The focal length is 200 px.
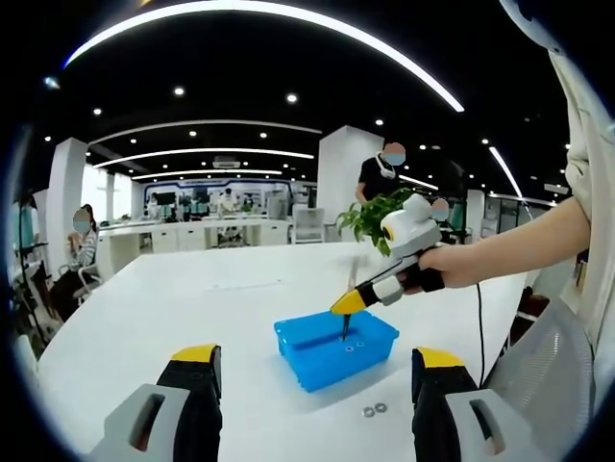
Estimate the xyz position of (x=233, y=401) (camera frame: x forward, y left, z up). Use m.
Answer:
(0.191, 0.109, -0.193)

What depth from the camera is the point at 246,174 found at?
519.9 centimetres

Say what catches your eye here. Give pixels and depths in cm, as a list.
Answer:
- potted plant [370, 218]: 78.0 cm
- white table [173, 318]: 35.1 cm
- blue container [332, 346]: 32.6 cm

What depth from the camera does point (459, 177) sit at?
1574 millimetres

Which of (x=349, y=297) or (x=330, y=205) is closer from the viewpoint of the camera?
(x=349, y=297)

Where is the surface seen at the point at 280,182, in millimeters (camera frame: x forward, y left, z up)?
(5374, 1085, 1921)

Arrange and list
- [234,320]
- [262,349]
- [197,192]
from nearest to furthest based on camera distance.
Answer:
[262,349] → [234,320] → [197,192]

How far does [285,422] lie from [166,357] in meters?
0.224

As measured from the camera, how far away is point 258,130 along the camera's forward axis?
3.773 meters

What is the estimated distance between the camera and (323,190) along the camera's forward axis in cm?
392.5

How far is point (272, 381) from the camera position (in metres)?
0.240

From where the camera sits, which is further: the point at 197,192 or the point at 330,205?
the point at 197,192

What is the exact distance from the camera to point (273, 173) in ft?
17.417

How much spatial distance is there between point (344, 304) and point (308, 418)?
15.6 cm

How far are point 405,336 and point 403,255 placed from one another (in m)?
0.196

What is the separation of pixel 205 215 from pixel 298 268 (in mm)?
5195

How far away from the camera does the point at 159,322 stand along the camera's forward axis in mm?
318

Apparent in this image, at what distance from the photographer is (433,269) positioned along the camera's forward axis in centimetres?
24.3
